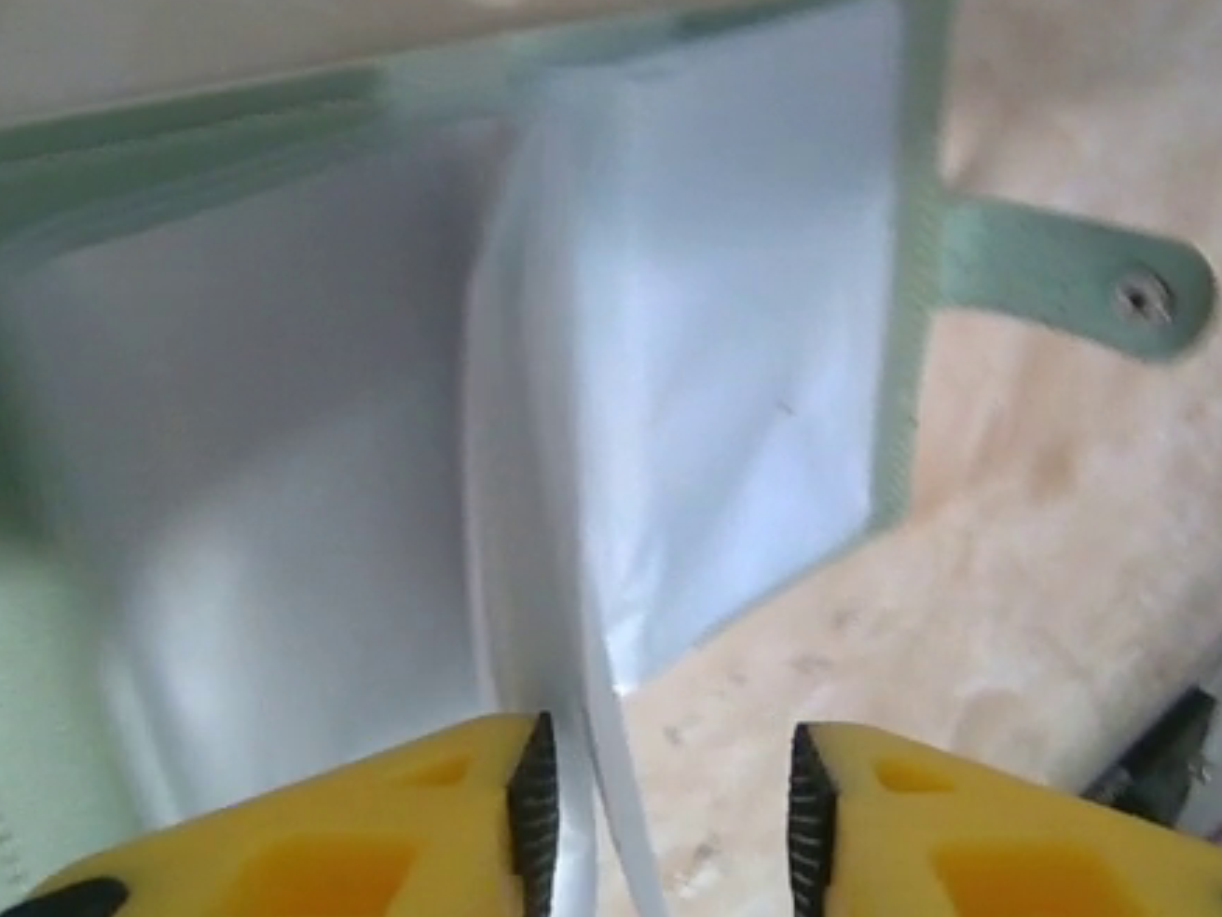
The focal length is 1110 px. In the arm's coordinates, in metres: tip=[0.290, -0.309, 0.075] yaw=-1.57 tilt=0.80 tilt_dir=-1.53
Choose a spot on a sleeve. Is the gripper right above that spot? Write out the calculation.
Sleeve: at (566, 526)
Where the gripper would land: (359, 541)
Error right in the image ≈ 0.028 m
Error up in the image ≈ -0.008 m
Image right, in the arm's axes = (cos(yaw), sin(yaw)) = (cos(-1.57), sin(-1.57)) = (0.001, -1.000)
Image up, in the arm's axes = (-sin(yaw), cos(yaw)) = (1.000, 0.001)
Move = error right × image right + error up × image up = 0.028 × (0.001, -1.000) + (-0.008) × (1.000, 0.001) = (-0.008, -0.028) m
Goal = tip + move = (0.290, -0.309) + (-0.008, -0.028) = (0.282, -0.337) m
Distance to move = √((-0.008)² + (-0.028)²) = 0.029 m
Lined up (within 0.02 m)? 0.029 ≥ 0.02, so no
